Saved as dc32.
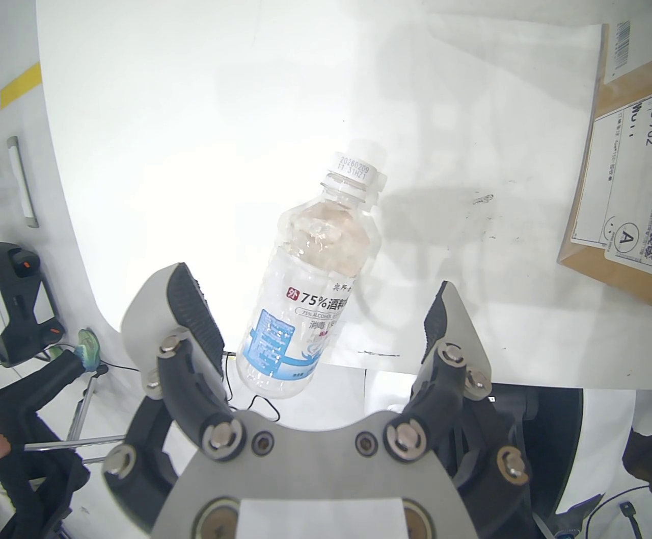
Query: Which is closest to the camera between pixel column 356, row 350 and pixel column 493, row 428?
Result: Pixel column 493, row 428.
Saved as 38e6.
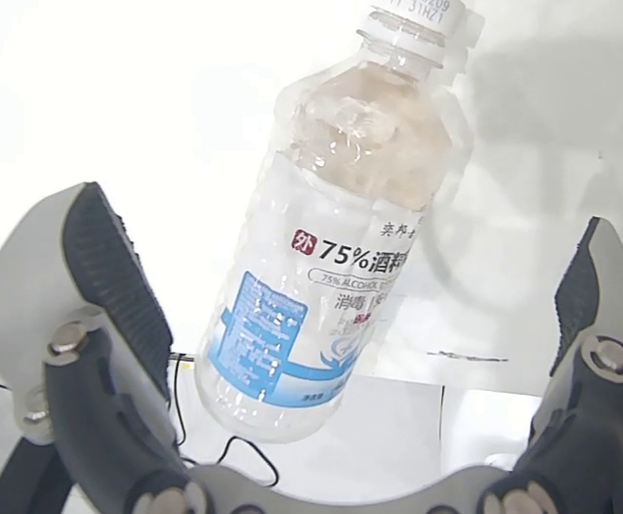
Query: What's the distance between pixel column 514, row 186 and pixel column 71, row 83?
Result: 23.3 centimetres.
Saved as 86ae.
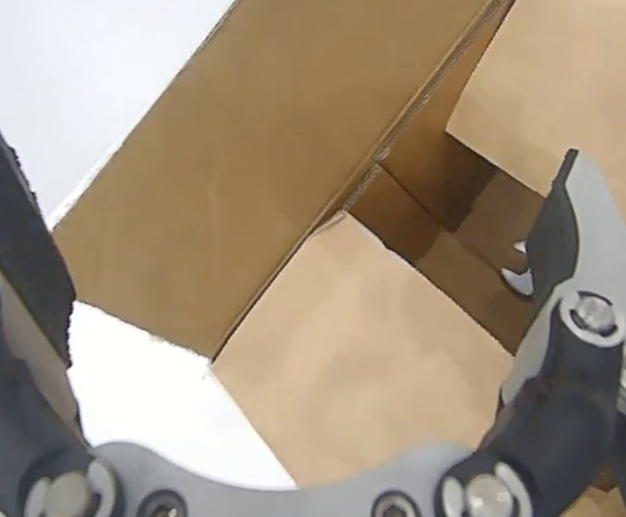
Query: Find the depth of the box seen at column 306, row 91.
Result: 26.6 centimetres.
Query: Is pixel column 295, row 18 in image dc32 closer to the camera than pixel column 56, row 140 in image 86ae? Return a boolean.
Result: True
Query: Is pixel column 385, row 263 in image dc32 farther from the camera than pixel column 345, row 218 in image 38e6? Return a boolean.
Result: True
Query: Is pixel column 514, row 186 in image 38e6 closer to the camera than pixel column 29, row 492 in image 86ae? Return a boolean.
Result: False
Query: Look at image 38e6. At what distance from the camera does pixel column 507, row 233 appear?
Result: 22.3 centimetres.
